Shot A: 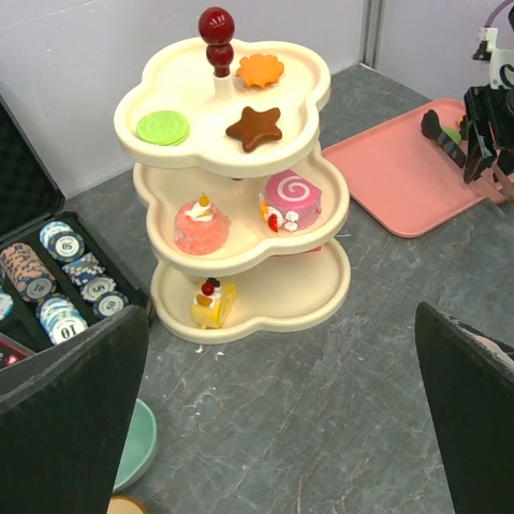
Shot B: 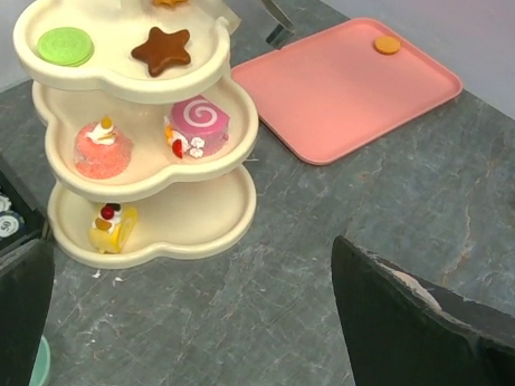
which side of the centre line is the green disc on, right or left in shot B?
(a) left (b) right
a

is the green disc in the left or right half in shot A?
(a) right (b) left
b

